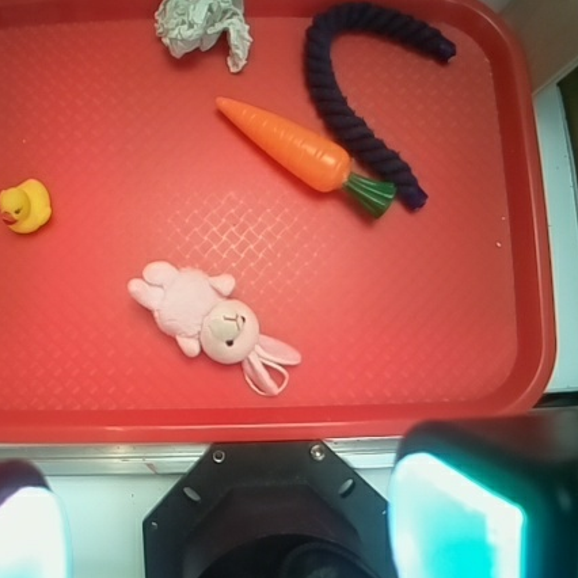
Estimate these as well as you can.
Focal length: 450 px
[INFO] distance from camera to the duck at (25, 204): 27.0 cm
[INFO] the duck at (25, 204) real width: 3.0 cm
